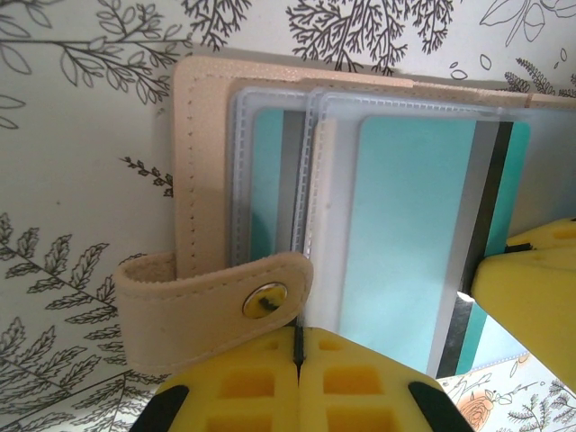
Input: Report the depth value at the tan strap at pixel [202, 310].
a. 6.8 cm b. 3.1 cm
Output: a. 6.8 cm
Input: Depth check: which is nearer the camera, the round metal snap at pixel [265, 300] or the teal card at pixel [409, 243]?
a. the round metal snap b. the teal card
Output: a. the round metal snap
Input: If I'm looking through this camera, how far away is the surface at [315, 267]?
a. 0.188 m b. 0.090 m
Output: b. 0.090 m
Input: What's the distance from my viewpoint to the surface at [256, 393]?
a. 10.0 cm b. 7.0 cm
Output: b. 7.0 cm
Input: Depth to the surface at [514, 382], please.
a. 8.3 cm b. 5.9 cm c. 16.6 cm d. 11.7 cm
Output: c. 16.6 cm
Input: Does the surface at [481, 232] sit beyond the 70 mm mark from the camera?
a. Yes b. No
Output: a. Yes
